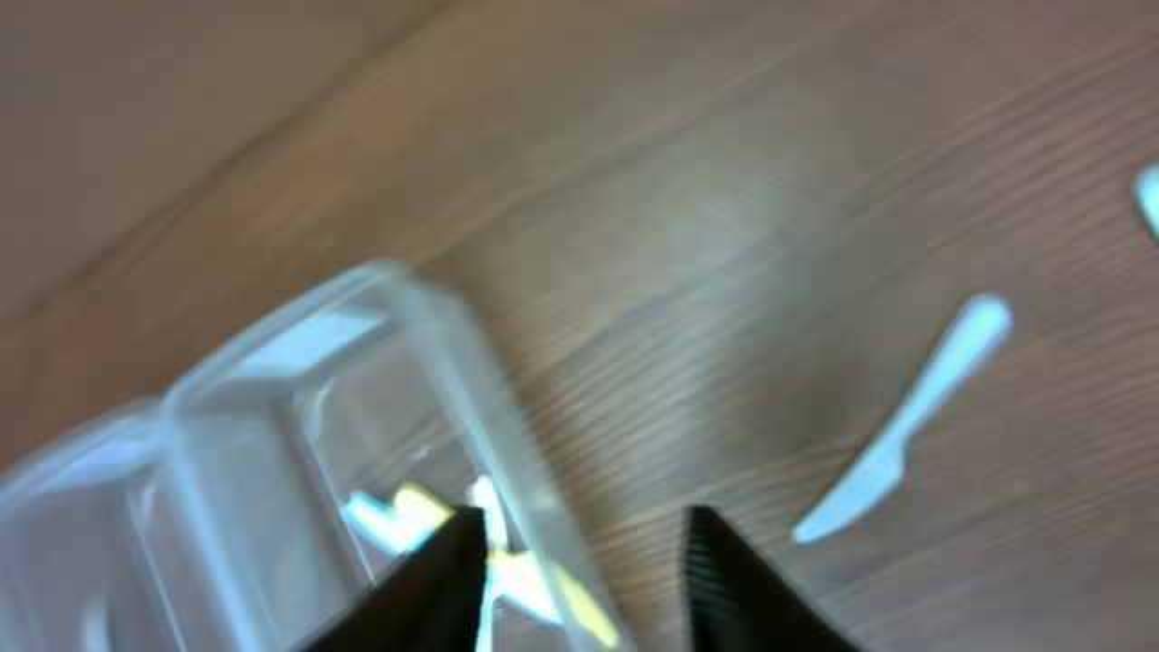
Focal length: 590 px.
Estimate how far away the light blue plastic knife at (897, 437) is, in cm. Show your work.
True size ≈ 17.0 cm
Endpoints: (820, 539), (1004, 298)
Apparent size = √((1004 - 820)² + (539 - 298)²) = 303 px
Distance from the camera = focal length × true size / apparent size = 590 × 17.0 / 303 = 33.1 cm
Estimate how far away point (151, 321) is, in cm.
48.7
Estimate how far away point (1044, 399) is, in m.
0.317
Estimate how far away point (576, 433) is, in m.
0.386
